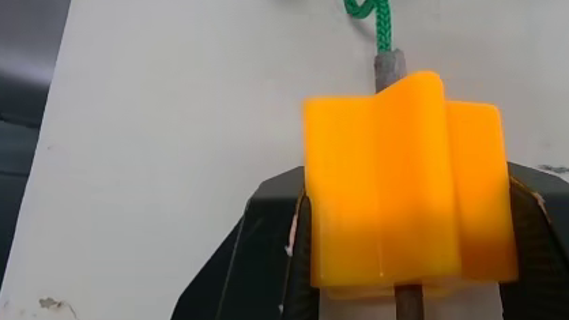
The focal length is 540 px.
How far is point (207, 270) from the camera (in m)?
0.07
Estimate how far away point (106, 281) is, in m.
0.10
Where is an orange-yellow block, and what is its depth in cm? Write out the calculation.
Pixel: (404, 164)
Edges: (401, 80), (415, 283)
Apparent size = √((415 − 401)² + (283 − 80)²) = 203 px
Physical size ≈ 3.0 cm
Distance = focal length × physical size ÷ apparent size = 540 × 3.0 ÷ 203 = 8.0 cm
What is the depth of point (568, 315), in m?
0.06
